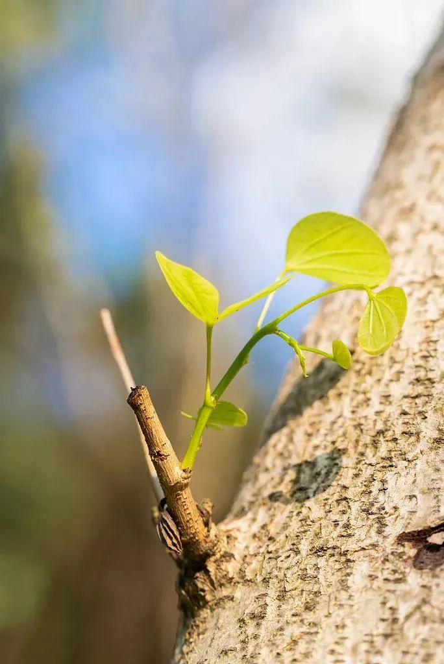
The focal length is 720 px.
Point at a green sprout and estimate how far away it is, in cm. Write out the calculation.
Location: (311, 257)
Edge pixels: (184, 413), (385, 246)
Apparent span = sqrt((385 - 184)**2 + (413 - 246)**2) = 261 px
Actual span ~ 7.2 cm
Depth = focal length * actual span / apparent span = 720 * 7.2 / 261 = 19.9 cm
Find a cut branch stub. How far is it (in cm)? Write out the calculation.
Location: (171, 479)
Edge pixels: (135, 388), (203, 559)
Apparent span = sqrt((203 - 135)**2 + (559 - 388)**2) = 184 px
Actual span ~ 5.1 cm
Depth = focal length * actual span / apparent span = 720 * 5.1 / 184 = 20.0 cm
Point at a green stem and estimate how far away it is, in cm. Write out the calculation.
Location: (243, 362)
Edge pixels: (182, 467), (352, 283)
Apparent span = sqrt((352 - 182)**2 + (467 - 283)**2) = 251 px
Actual span ~ 7.1 cm
Depth = focal length * actual span / apparent span = 720 * 7.1 / 251 = 20.4 cm
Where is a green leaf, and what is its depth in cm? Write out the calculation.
Location: (337, 250)
Edge pixels: (288, 237), (389, 262)
Apparent span = sqrt((389 - 288)**2 + (262 - 237)**2) = 104 px
Actual span ~ 2.8 cm
Depth = focal length * actual span / apparent span = 720 * 2.8 / 104 = 19.4 cm
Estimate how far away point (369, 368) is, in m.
0.261
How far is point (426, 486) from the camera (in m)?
0.201
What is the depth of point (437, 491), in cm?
19.8
